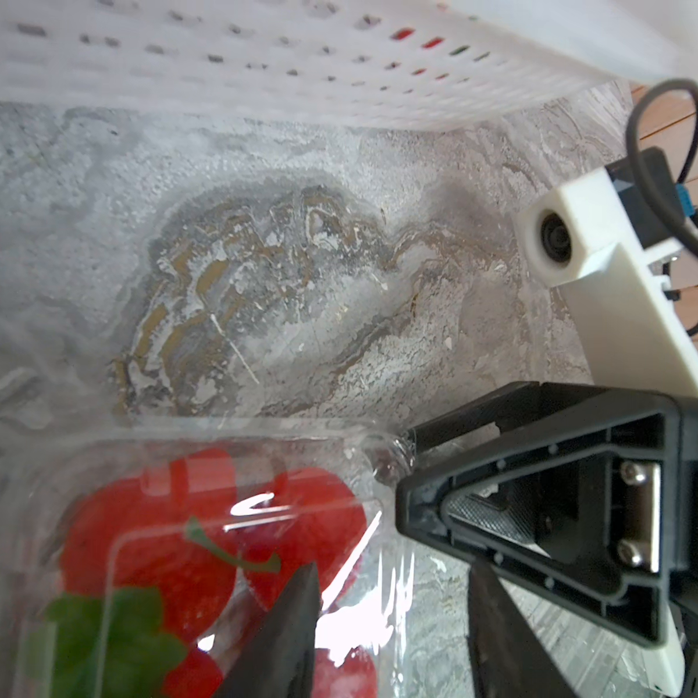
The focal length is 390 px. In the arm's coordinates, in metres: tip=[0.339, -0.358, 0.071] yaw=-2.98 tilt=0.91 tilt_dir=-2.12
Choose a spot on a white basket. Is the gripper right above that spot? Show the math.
White basket: pixel (396, 64)
Going straight down, the gripper lands at: (332, 551)
Offset right in the image: about -0.006 m (measured parallel to the ground, though from here the point appears right of the landing spot)
Offset up in the image: about 0.123 m
Image right, in the arm's axes = (cos(yaw), sin(yaw)) = (cos(-2.98), sin(-2.98)) = (-0.987, -0.161)
Image up, in the arm's axes = (-sin(yaw), cos(yaw)) = (0.161, -0.987)
Move = offset right * image right + offset up * image up = -0.006 * (-0.987, -0.161) + 0.123 * (0.161, -0.987) = (0.026, -0.120) m
New position = tip + move = (0.339, -0.358) + (0.026, -0.120) = (0.365, -0.478) m
Length of the move = sqrt(0.026^2 + (-0.120)^2) = 0.123 m
Lined up (within 0.02 m)? 0.123 >= 0.02, so no
